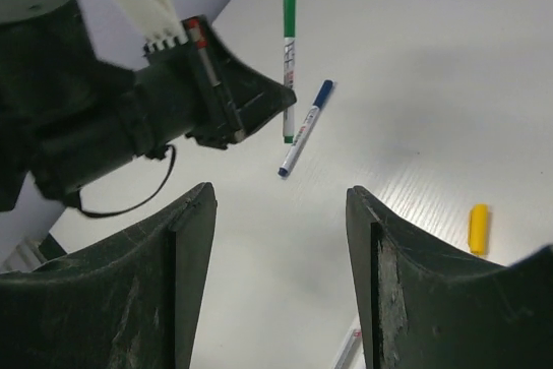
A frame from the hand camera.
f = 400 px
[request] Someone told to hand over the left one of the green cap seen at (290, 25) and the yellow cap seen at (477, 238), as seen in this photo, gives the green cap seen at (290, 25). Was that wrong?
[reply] no
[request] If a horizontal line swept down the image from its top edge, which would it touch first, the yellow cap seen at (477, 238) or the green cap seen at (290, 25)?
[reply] the green cap
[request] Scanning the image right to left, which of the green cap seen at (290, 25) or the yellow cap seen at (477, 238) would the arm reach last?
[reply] the green cap
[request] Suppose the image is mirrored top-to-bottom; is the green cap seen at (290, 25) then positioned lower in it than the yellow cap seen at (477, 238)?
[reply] yes
